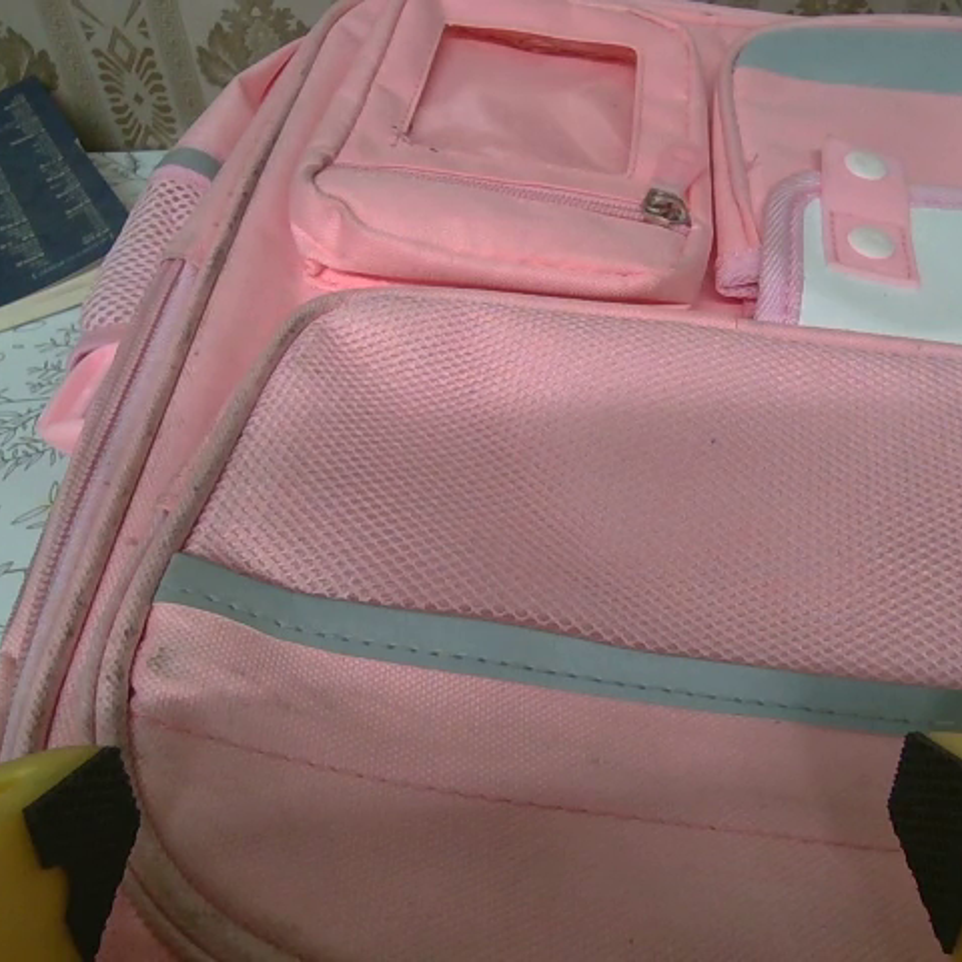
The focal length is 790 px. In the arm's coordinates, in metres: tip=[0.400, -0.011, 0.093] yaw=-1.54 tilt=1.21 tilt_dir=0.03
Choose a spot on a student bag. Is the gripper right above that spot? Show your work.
Student bag: pixel (660, 461)
Going straight down, the gripper lands at: (516, 875)
Gap right in the picture ≈ 0.030 m
Gap up in the picture ≈ 0.072 m
Picture right, in the arm's axes = (cos(yaw), sin(yaw)) = (cos(-1.54), sin(-1.54)) = (0.031, -1.000)
Picture up, in the arm's axes = (-sin(yaw), cos(yaw)) = (1.000, 0.031)
Move = gap right × picture right + gap up × picture up = 0.030 × (0.031, -1.000) + 0.072 × (1.000, 0.031) = (0.073, -0.028) m
New position = tip + move = (0.400, -0.011) + (0.073, -0.028) = (0.473, -0.039) m
Distance to move = √(0.073² + (-0.028)²) = 0.078 m
Lined up (within 0.02 m)? 0.078 ≥ 0.02, so no
